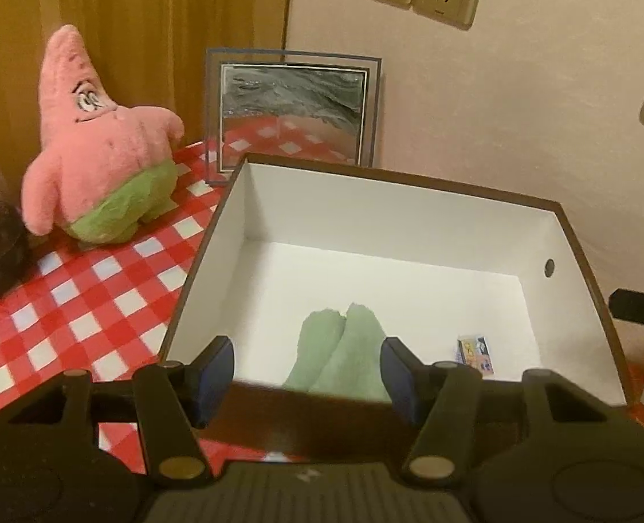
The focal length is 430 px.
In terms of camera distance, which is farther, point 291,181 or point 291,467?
point 291,181

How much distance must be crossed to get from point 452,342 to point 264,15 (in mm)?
525

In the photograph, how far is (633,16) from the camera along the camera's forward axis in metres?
0.276

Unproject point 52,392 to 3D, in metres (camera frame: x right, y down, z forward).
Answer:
(-0.059, 0.030, 0.078)

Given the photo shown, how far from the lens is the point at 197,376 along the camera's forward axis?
102mm

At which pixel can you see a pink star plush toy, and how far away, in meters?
(95, 147), 0.377 meters

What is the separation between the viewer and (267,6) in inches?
22.00

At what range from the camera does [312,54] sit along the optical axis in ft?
1.591

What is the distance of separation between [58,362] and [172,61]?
406 mm

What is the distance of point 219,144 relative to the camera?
1.694 feet

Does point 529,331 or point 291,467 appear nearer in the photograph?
point 291,467

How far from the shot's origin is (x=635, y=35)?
28.5 centimetres

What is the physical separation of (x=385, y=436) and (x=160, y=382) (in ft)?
0.715

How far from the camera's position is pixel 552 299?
404 mm

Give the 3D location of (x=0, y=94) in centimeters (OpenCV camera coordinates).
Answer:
(-36.7, -18.7, 36.0)

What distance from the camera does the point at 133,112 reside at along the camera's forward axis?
16.76 inches

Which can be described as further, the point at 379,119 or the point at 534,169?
the point at 379,119

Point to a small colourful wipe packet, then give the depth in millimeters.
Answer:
[475, 352], 405 millimeters

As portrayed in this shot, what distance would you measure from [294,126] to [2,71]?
1.216 ft

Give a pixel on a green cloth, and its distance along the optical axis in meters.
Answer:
(342, 348), 0.359 meters
